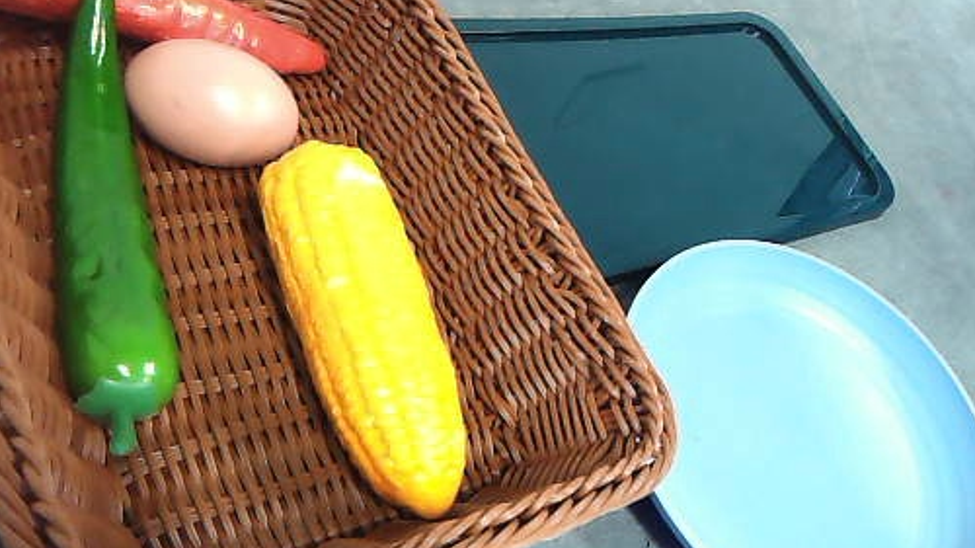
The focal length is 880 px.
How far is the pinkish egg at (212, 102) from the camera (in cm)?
30.8
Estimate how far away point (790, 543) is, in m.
0.382
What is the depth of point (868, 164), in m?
0.553
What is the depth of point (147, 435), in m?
0.283
